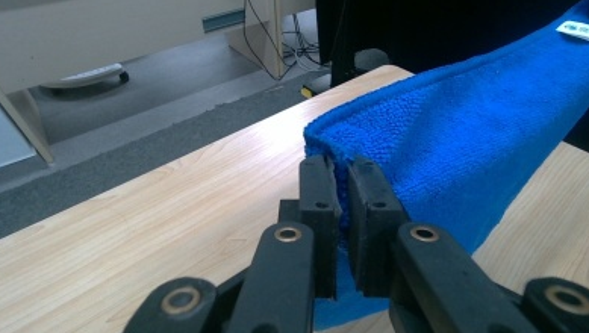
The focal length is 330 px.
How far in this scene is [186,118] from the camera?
61.03 inches

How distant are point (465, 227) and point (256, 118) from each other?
142.7 cm

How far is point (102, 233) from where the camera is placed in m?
0.402

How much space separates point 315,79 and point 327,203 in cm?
179.3

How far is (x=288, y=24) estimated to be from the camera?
2.194 m

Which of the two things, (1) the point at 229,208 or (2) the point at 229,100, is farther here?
(2) the point at 229,100

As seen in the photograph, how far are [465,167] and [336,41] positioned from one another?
1.575 metres

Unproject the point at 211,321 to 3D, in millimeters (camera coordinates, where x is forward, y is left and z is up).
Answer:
(55, 14, -26)

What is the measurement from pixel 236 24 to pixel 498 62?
1520 mm

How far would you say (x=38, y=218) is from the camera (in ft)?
3.766

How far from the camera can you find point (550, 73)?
0.636 feet

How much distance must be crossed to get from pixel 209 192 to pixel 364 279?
0.389 meters

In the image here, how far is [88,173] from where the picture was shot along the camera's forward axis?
1307 mm

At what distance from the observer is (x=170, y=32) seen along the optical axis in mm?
1372

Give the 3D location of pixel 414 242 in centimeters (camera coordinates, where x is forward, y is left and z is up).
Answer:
(6.7, -2.4, -1.6)

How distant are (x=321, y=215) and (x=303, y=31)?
2333mm

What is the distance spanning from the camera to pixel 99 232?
404 mm

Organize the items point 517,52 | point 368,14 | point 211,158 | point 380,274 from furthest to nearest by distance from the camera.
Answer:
point 368,14, point 211,158, point 517,52, point 380,274

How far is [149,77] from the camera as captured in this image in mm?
1831

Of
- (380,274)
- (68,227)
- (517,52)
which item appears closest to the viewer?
(380,274)

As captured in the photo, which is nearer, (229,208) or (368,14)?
(229,208)

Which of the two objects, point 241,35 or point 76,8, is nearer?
point 76,8

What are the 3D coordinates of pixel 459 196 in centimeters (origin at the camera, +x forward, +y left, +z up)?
(13.6, -6.9, -1.2)
